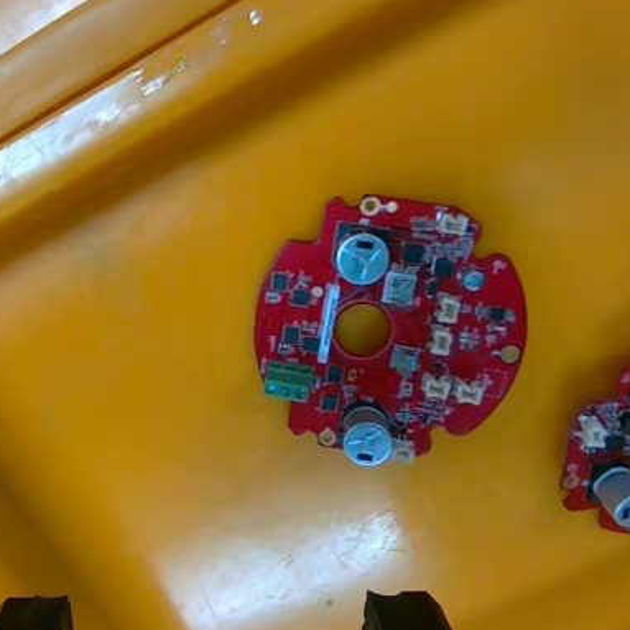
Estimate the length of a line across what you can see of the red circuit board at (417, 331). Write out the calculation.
Real size ≈ 9.0 cm
Edges: (260, 298), (521, 354)
Size in pixels = √((521 - 260)² + (354 - 298)²) = 267 px
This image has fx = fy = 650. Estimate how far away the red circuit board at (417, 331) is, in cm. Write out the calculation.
Distance from the camera = focal length × real size / size in pixels = 650 × 9.0 / 267 = 21.9 cm
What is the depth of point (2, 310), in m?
0.227
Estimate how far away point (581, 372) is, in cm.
23.6
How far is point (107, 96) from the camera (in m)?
0.147
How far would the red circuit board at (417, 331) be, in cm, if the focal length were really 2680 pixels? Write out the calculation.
Distance from the camera = focal length × real size / size in pixels = 2680 × 9.0 / 267 = 90.3 cm
